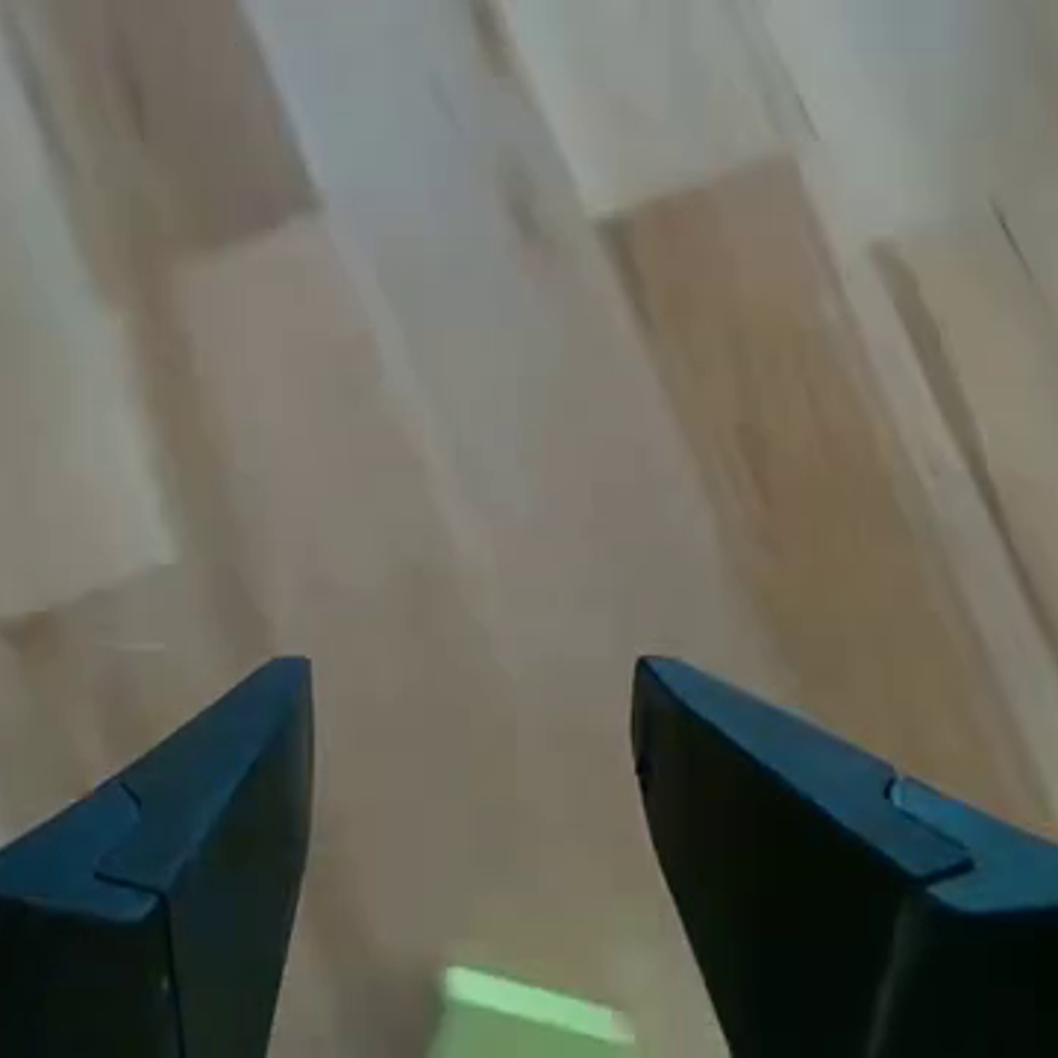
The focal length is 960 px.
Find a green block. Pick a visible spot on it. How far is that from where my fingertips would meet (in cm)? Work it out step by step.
Where the fingertips would meet: pixel (489, 694), depth ≈ 10.9 cm
Green block: pixel (533, 1009), depth ≈ 14.7 cm
Ahead = object depth − fingertip depth = 14.7 − 10.9 = 3.8 cm
Right of the fingertips ≈ 1.1 cm
Down from the fingertips ≈ 5.6 cm
Distance = √(ahead² + right² + down²) = √(3.8² + 1.1² + 5.6²) = 6.9 cm
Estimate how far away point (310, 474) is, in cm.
16.7
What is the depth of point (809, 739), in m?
0.08
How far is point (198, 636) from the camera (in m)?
0.17
